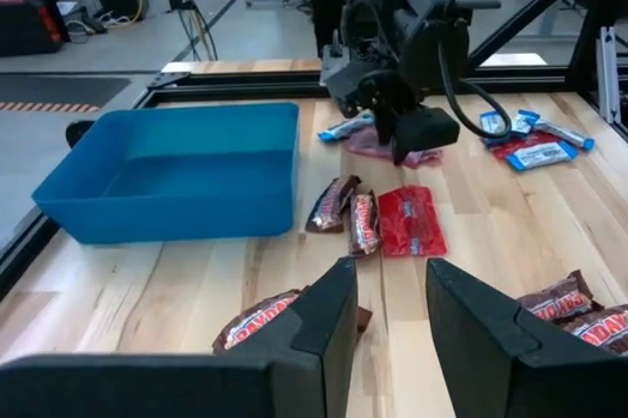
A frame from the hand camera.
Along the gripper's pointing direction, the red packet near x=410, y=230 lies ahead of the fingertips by 11 inches.
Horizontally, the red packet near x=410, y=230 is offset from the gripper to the right.
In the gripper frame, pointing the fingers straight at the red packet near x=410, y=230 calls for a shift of 2 inches right and 4 inches down.
